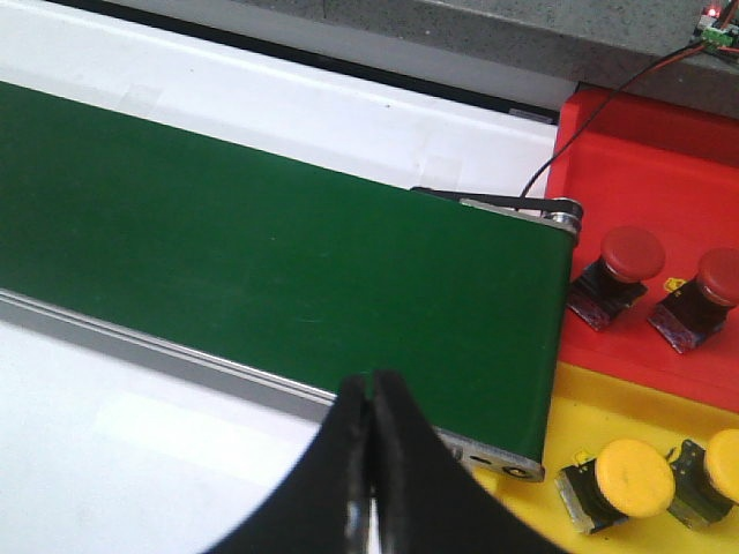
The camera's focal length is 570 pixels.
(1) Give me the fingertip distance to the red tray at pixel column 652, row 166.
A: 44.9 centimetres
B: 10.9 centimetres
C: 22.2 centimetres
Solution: A
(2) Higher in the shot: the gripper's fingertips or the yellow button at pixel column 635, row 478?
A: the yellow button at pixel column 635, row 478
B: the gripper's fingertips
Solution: B
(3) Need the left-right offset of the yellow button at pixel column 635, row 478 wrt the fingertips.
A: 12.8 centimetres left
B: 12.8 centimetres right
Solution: B
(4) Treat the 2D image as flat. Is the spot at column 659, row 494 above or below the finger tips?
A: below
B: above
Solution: A
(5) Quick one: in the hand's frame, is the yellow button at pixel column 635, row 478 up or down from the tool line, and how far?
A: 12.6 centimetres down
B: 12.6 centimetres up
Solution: A
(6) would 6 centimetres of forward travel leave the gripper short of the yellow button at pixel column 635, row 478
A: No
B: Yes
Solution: B
